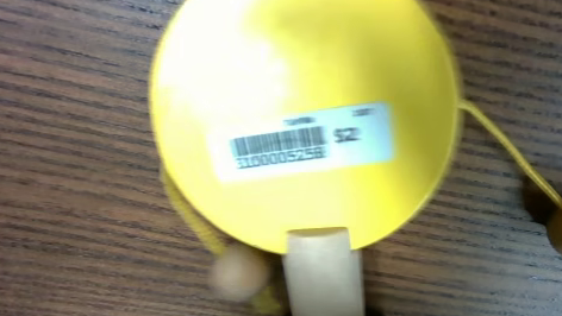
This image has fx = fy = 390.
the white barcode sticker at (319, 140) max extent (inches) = 1.2
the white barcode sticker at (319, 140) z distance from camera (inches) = 2.6
